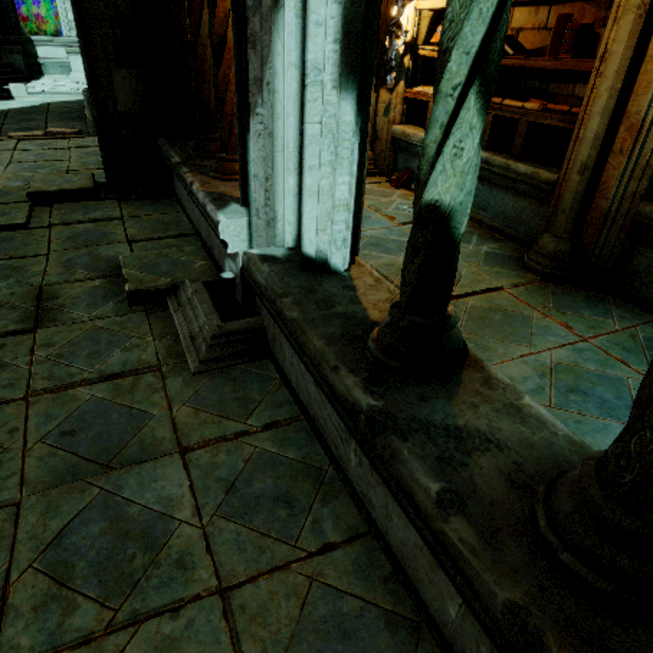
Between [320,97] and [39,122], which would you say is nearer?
[320,97]

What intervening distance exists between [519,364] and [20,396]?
3.37 m

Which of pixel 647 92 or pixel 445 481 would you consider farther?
pixel 647 92

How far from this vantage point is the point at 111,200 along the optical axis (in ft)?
19.7

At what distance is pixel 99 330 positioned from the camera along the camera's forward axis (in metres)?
3.41

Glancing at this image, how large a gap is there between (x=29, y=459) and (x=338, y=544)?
170cm

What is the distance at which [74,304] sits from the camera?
3759 mm

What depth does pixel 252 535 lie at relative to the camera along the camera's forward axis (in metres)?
2.11

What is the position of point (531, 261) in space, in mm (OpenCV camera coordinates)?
(2063, -659, 4730)

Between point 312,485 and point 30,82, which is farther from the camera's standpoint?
point 30,82

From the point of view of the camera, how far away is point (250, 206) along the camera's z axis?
11.1 ft

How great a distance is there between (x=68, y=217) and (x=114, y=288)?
205 cm

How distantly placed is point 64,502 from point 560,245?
14.8 ft

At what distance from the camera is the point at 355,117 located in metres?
2.32

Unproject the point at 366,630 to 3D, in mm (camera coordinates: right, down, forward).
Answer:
(152, 1194, 1811)

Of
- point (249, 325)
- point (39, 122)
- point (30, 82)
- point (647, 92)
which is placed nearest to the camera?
point (249, 325)

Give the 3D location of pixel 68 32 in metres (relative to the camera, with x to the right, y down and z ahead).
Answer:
(-11.44, -12.99, 19.95)

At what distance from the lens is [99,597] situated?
182 centimetres

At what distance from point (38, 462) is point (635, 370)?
3.94m

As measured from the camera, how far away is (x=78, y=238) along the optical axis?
4.98 m

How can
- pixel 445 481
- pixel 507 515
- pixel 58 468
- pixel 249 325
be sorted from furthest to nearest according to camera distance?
pixel 249 325 > pixel 58 468 > pixel 445 481 > pixel 507 515

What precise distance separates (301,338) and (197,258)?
248cm

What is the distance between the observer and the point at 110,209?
571cm
